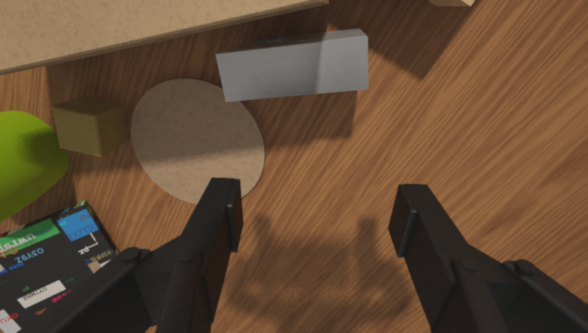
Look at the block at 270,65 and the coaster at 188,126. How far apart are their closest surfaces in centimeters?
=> 1.5 cm.
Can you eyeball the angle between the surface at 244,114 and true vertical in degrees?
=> 90°.
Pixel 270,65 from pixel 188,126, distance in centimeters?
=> 9.3 cm.
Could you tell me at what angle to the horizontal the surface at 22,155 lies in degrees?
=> 87°.
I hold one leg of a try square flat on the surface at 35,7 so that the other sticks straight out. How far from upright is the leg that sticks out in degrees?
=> 0°.
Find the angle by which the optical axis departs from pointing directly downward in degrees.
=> 28°.
